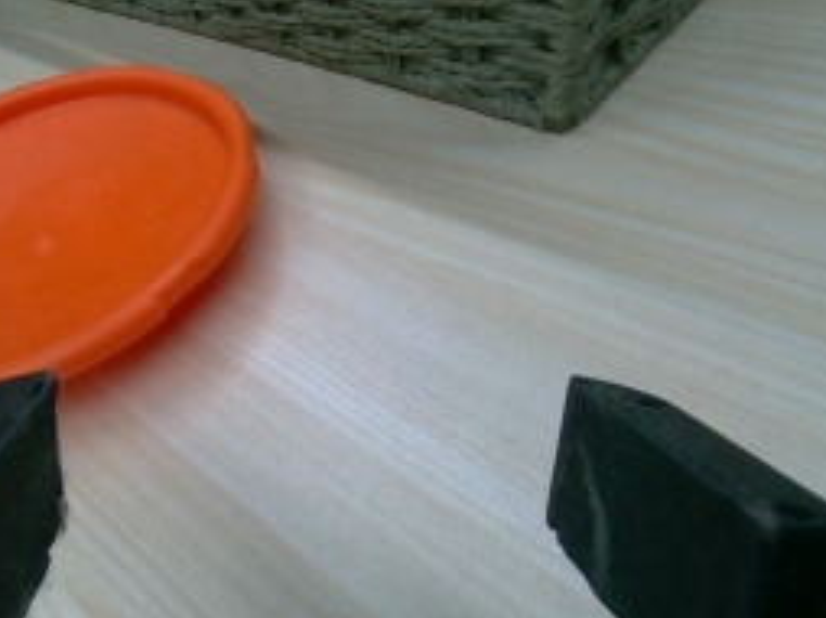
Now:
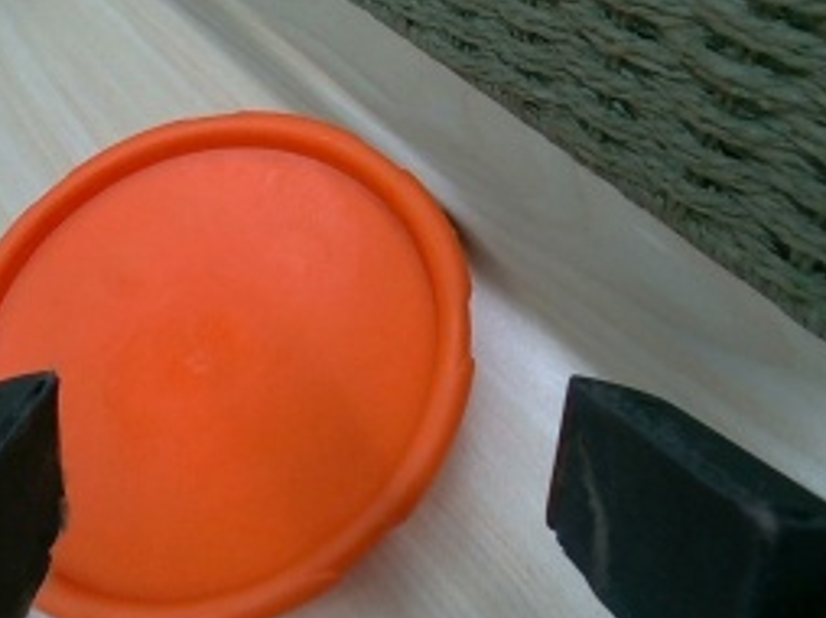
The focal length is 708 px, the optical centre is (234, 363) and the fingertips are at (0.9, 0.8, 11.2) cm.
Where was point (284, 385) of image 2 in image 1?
[117, 239]
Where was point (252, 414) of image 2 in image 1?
[91, 265]
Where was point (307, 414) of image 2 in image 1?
[136, 251]
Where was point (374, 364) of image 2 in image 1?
[184, 200]
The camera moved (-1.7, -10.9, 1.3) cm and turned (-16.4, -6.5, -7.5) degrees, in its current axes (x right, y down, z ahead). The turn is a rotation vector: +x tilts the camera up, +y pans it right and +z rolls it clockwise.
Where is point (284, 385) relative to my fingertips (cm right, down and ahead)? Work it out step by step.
In image 1: (117, 239)
Lens distortion: small
Corrected for the turn = (117, 239) rotated by (16.4, 6.5, 7.5) degrees = (224, 5)
Disparity in y = 5 - 385 = -380 px
Pixels from centre = 5 - 363 = -358 px
Depth = (focal length * move down - pixels from centre * move ahead) / disparity = (708 * (-10.9) - (-358) * 1.3) / (-380) = (-7717.2 - (-465.4)) / (-380) = -7251.8 / (-380) = 19.1 cm
Right of the camera = (x - centre x) * depth / focal length = (284 - 234) * 19.1 / 708 = 1.3 cm
Down from the camera = (y - centre y) * depth / focal length = (385 - 363) * 19.1 / 708 = 0.6 cm
Offset = (right, down, depth) - fingertips = (1.3, 0.6, 19.1) - (0.9, 0.8, 11.2) = (0.4, -0.2, 7.9) cm
Between the fingers? no
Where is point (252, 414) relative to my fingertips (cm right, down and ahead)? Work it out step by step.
In image 1: (91, 265)
Lens distortion: small
Corrected for the turn = (91, 265) rotated by (16.4, 6.5, 7.5) degrees = (193, 33)
Disparity in y = 33 - 414 = -381 px
Pixels from centre = 33 - 363 = -330 px
Depth = (focal length * move down - pixels from centre * move ahead) / disparity = (708 * (-10.9) - (-330) * 1.3) / (-381) = (-7717.2 - (-429)) / (-381) = -7288.2 / (-381) = 19.1 cm
Right of the camera = (x - centre x) * depth / focal length = (252 - 234) * 19.1 / 708 = 0.5 cm
Down from the camera = (y - centre y) * depth / focal length = (414 - 363) * 19.1 / 708 = 1.4 cm
Offset = (right, down, depth) - fingertips = (0.5, 1.4, 19.1) - (0.9, 0.8, 11.2) = (-0.4, 0.6, 7.9) cm
Between the fingers? no
